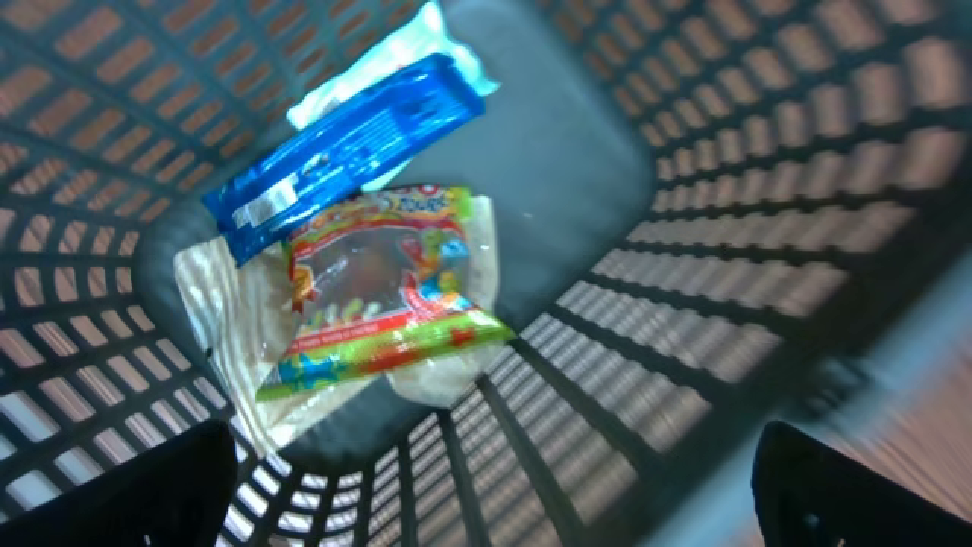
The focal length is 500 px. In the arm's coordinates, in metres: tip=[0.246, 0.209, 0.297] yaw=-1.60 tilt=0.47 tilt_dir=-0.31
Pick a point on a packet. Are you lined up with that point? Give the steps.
Packet: at (380, 252)
Going straight down, the gripper lands at: (436, 324)
Gap right in the picture: about -0.037 m
Gap up in the picture: about 0.047 m
Picture right, in the arm's axes = (cos(yaw), sin(yaw)) = (cos(-1.60), sin(-1.60)) = (-0.029, -1.000)
Picture up, in the arm's axes = (-sin(yaw), cos(yaw)) = (1.000, -0.029)
Move = gap right * picture right + gap up * picture up = -0.037 * (-0.029, -1.000) + 0.047 * (1.000, -0.029) = (0.048, 0.036) m
Target = tip + move = (0.246, 0.209) + (0.048, 0.036) = (0.294, 0.245) m
Distance to move = sqrt(0.048^2 + 0.036^2) = 0.060 m
Lined up (within 0.02 m)? 0.060 >= 0.02, so no
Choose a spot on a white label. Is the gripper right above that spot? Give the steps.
White label: at (278, 198)
Going straight down, the gripper lands at: (436, 324)
Gap right in the picture: about -0.106 m
Gap up in the picture: about 0.084 m
Picture right, in the arm's axes = (cos(yaw), sin(yaw)) = (cos(-1.60), sin(-1.60)) = (-0.029, -1.000)
Picture up, in the arm's axes = (-sin(yaw), cos(yaw)) = (1.000, -0.029)
Move = gap right * picture right + gap up * picture up = -0.106 * (-0.029, -1.000) + 0.084 * (1.000, -0.029) = (0.087, 0.104) m
Target = tip + move = (0.246, 0.209) + (0.087, 0.104) = (0.333, 0.313) m
Distance to move = sqrt(0.087^2 + 0.104^2) = 0.136 m
Lined up (within 0.02 m)? 0.136 >= 0.02, so no
